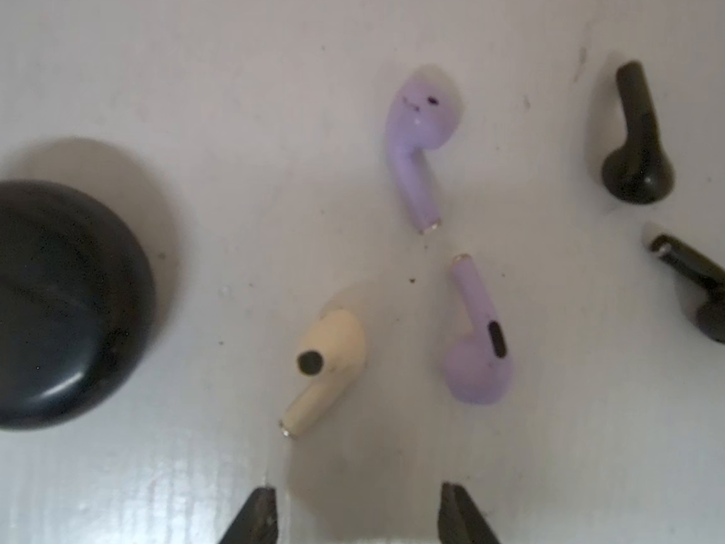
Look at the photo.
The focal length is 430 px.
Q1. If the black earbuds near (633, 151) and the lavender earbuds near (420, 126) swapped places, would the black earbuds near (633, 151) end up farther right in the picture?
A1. No

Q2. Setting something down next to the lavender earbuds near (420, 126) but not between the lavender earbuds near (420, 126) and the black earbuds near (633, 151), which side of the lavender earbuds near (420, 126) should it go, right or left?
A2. Left

